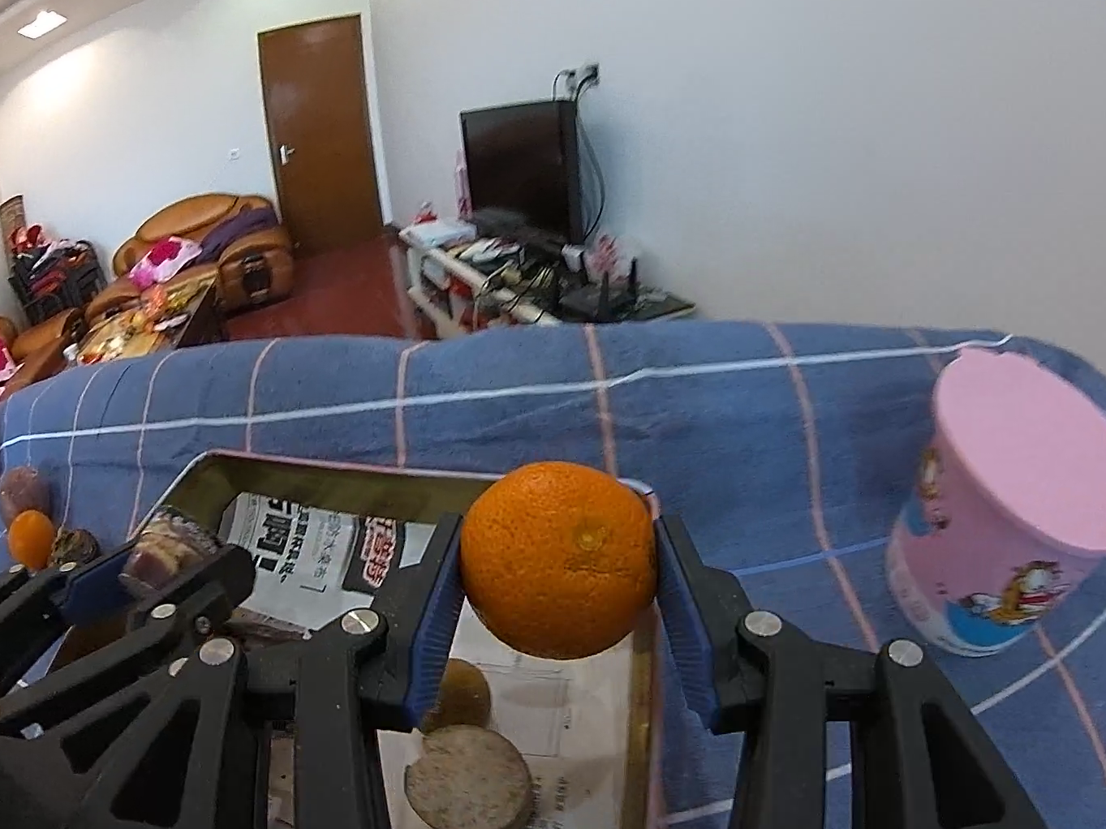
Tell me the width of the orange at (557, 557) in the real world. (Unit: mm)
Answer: I'd say 40 millimetres.
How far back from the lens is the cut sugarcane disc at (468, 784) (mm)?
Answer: Somewhere near 96 millimetres.
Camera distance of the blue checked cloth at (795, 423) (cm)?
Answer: Around 20 centimetres.
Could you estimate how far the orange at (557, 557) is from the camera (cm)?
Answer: About 9 centimetres.
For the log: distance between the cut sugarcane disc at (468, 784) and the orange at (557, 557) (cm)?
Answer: Roughly 7 centimetres.
